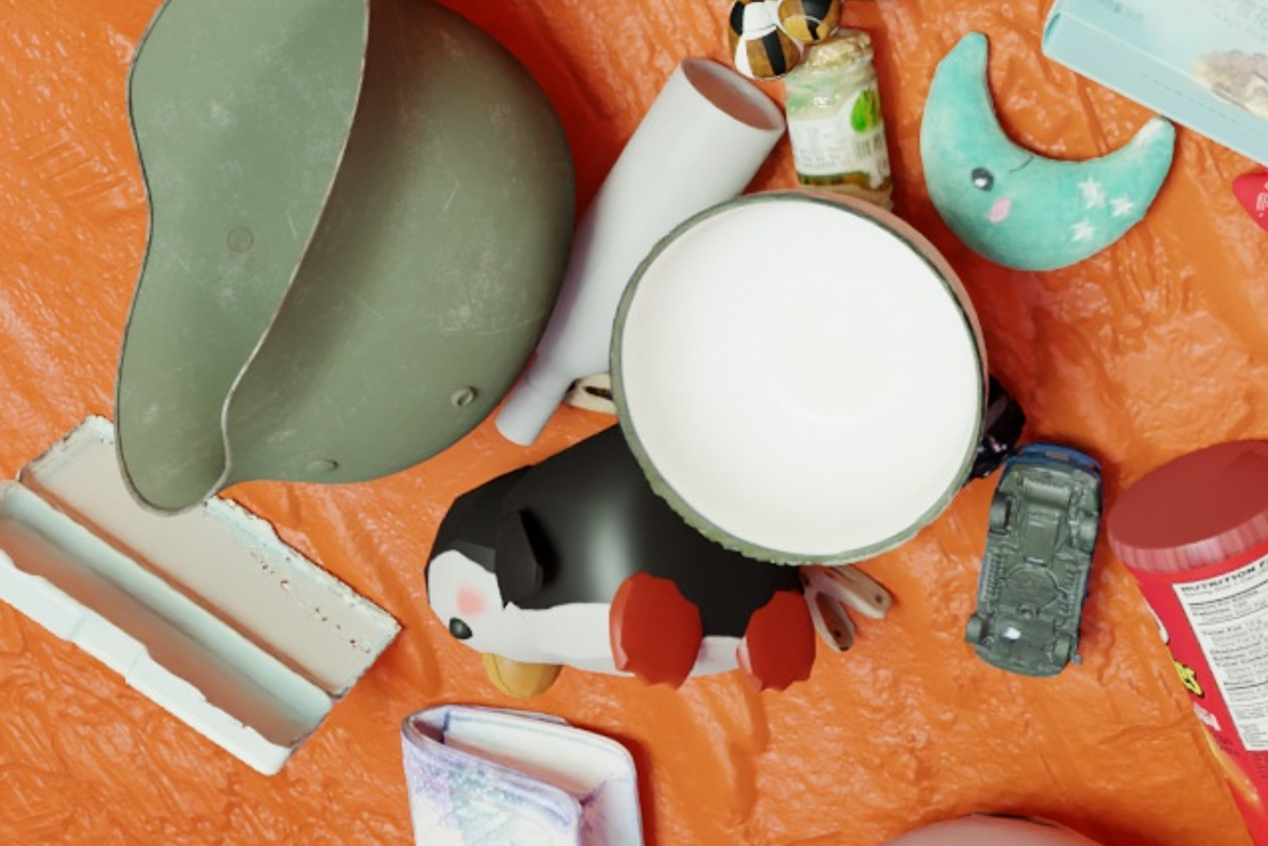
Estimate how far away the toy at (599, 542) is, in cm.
84.1
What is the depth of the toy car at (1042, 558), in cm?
83.1
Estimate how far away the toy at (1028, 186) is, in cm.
75.9
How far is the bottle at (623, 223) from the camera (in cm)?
80.4
